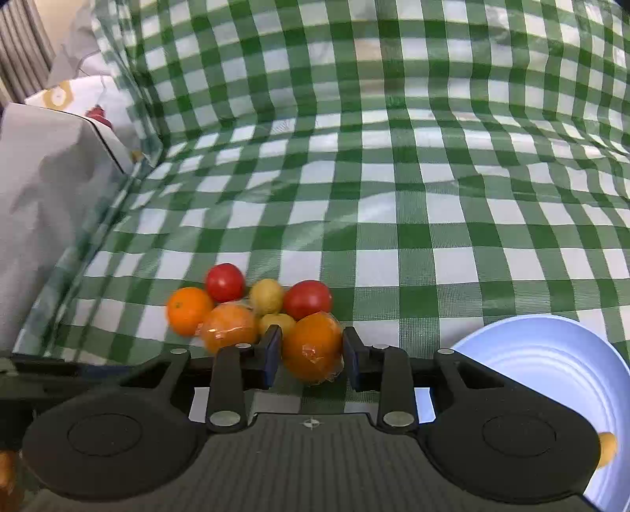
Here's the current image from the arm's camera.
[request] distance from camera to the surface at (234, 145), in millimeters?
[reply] 370 mm
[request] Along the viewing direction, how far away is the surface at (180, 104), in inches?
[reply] 14.8 in
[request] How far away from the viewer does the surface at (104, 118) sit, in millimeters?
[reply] 308 mm
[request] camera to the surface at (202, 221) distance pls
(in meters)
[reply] 0.283 m
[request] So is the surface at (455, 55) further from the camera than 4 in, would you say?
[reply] yes
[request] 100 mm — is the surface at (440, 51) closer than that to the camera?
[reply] no
